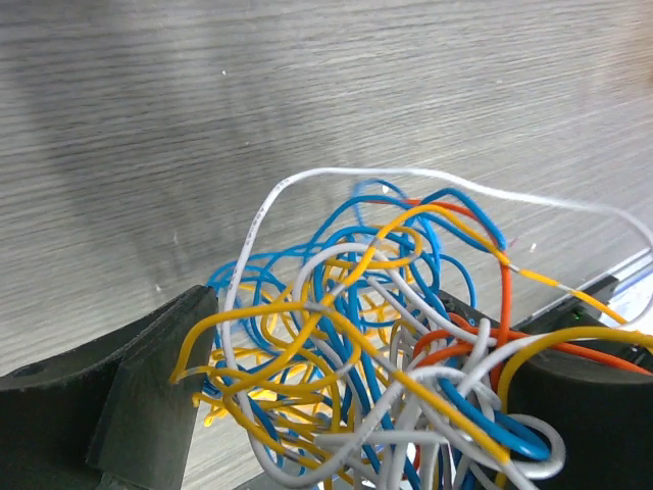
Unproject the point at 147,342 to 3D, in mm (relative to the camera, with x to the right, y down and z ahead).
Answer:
(-42, 22, 92)

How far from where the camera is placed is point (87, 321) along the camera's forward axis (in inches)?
5.89

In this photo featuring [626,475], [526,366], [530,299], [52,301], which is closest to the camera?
[626,475]

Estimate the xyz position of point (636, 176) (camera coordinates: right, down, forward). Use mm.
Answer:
(285, -66, 366)

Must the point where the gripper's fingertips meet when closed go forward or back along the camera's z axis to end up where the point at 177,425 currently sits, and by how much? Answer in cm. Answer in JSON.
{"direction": "back", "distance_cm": 4.1}

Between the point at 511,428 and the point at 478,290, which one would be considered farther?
the point at 478,290

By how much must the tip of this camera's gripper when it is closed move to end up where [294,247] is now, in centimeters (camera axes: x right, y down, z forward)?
(-1.2, -1.8, 3.7)

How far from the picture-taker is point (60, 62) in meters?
0.109

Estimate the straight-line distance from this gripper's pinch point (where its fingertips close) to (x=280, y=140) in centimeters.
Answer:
6.2

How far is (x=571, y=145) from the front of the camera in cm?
27.7

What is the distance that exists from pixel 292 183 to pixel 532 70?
0.495 feet

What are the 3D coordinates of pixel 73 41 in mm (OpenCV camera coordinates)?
(-69, -56, 108)

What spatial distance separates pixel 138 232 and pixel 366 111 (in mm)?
104

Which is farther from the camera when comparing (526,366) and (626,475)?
(526,366)

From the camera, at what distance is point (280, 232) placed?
0.178 metres

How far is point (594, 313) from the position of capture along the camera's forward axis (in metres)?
0.438

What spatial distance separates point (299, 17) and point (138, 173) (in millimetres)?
76

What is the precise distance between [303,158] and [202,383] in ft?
0.307

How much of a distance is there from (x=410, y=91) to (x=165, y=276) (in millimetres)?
131

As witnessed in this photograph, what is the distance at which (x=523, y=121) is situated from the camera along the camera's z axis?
0.234m

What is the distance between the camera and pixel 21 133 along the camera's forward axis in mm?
112

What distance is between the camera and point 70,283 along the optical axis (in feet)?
0.457

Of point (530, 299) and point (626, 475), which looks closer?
point (626, 475)

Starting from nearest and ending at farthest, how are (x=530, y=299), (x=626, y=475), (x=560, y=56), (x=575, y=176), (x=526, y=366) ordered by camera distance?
(x=626, y=475)
(x=526, y=366)
(x=560, y=56)
(x=575, y=176)
(x=530, y=299)

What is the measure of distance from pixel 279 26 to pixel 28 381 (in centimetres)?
12.4

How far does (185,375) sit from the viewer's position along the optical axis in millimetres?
113

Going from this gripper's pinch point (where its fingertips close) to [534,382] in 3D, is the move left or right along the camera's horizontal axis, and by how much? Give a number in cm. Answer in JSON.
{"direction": "right", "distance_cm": 4.1}
